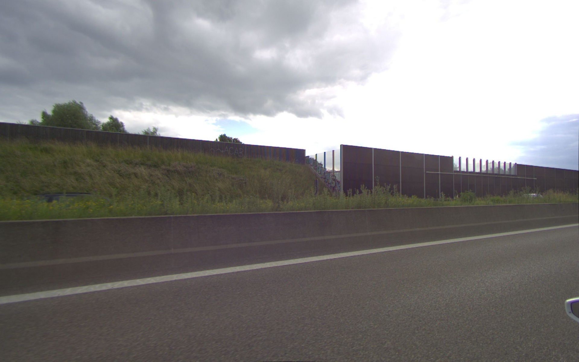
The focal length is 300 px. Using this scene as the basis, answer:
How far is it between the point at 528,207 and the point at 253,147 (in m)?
32.6

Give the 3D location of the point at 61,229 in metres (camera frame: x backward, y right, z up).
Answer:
(-4.73, -3.66, -0.70)

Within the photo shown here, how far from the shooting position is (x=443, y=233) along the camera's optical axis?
31.3ft

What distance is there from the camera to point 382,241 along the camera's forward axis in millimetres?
7981

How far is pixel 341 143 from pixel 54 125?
30.2 metres

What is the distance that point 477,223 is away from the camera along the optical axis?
10816mm

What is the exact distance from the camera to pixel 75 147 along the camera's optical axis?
29.3m

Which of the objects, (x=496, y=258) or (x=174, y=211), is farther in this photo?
(x=496, y=258)

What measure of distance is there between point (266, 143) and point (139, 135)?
16.1 meters

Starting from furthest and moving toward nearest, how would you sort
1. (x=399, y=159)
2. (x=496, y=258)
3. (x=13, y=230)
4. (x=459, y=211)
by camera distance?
(x=399, y=159), (x=459, y=211), (x=496, y=258), (x=13, y=230)

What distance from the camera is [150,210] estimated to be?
5795mm

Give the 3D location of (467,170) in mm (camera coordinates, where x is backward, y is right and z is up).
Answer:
(-47966, 28462, 1978)

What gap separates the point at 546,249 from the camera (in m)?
7.33

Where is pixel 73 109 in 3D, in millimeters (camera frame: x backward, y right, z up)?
(-32351, -23756, 7696)

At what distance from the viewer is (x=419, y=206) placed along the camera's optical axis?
9.31m

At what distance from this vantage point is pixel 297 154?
146ft

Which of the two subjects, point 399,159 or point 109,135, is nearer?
point 109,135

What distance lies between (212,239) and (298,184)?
3150cm

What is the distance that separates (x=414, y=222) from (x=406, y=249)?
7.72 feet

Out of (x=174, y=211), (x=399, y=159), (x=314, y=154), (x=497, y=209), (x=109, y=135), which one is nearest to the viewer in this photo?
(x=174, y=211)

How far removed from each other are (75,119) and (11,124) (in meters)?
5.12

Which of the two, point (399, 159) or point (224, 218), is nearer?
point (224, 218)

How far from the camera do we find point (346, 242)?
24.9 ft
